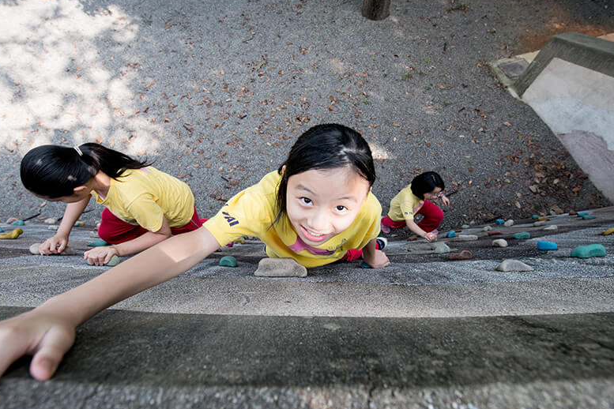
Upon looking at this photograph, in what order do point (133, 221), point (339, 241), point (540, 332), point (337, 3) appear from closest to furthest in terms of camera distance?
1. point (540, 332)
2. point (339, 241)
3. point (133, 221)
4. point (337, 3)

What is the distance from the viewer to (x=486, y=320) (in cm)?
124

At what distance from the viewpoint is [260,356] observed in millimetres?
958

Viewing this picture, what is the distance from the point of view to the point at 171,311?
142 centimetres

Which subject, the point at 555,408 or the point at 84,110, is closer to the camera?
the point at 555,408

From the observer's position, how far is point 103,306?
1147mm

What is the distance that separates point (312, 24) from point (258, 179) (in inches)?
145

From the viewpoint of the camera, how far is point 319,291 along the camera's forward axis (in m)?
1.82

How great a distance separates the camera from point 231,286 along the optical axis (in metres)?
1.88

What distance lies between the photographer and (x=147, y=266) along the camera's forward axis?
4.60 feet

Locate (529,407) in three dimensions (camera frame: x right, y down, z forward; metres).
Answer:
(0.48, 0.44, 0.74)

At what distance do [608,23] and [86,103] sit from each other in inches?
385

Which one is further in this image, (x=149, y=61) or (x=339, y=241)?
(x=149, y=61)

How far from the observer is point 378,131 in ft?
16.8

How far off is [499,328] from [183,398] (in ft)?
3.30

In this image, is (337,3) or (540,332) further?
(337,3)

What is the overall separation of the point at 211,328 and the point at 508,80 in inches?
252

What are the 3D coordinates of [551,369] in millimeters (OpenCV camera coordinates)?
(608, 411, 842)

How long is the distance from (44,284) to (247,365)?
1.55 meters

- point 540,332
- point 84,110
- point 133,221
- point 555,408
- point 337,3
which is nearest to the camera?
point 555,408

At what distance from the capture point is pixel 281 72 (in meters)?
5.85

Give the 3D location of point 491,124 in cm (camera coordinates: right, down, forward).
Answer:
(282, -123, 520)

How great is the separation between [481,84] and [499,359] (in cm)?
588
